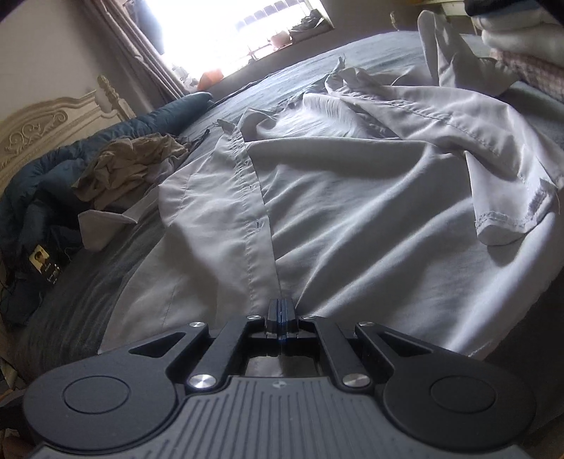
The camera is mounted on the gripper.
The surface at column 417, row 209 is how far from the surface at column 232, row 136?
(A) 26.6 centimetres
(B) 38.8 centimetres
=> B
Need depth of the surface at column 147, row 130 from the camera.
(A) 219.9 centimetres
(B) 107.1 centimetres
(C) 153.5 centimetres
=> B
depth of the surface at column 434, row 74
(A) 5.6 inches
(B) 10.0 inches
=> B
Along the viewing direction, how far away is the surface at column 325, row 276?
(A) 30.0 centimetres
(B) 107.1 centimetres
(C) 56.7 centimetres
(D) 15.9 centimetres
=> D
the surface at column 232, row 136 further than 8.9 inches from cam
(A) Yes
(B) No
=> A
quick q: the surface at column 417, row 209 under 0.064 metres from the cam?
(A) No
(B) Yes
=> A
